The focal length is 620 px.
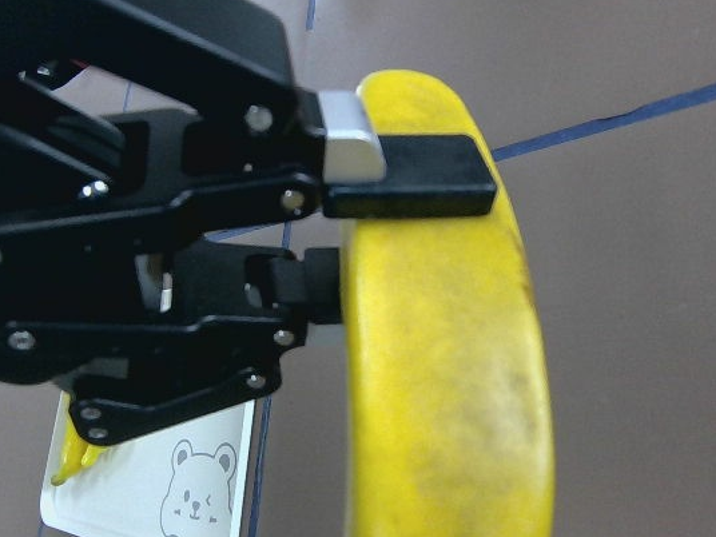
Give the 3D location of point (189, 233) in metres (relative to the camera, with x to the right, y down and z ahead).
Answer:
(-0.034, -0.007, 0.125)

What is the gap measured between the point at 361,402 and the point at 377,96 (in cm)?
8.1

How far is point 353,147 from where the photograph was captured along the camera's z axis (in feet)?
0.410

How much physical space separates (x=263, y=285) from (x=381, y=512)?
80mm

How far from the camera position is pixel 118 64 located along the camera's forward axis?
10.3 centimetres

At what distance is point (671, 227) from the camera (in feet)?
1.131

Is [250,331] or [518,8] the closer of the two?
[250,331]

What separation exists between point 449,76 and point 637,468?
0.311 meters

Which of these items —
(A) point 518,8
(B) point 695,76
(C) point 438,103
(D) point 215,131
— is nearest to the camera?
(D) point 215,131

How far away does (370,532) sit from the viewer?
4.10 inches

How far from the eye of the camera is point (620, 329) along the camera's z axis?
0.348 meters

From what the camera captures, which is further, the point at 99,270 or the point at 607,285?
the point at 607,285

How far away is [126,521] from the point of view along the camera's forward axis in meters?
0.615

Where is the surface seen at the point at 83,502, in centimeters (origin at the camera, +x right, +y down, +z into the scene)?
(-30.9, 26.4, 68.1)

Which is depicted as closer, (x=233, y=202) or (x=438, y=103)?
(x=233, y=202)

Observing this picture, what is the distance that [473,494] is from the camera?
10.5 centimetres

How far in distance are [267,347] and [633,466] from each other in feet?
0.802

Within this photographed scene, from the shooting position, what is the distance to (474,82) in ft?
1.537

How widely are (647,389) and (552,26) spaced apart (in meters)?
0.255

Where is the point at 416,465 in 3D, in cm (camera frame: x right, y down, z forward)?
(1.0, 3.4, 10.7)

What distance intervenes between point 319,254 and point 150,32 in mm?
88

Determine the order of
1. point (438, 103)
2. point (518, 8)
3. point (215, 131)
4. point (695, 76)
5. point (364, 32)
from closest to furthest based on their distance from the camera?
point (215, 131), point (438, 103), point (695, 76), point (518, 8), point (364, 32)

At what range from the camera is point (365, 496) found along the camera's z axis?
0.107 metres
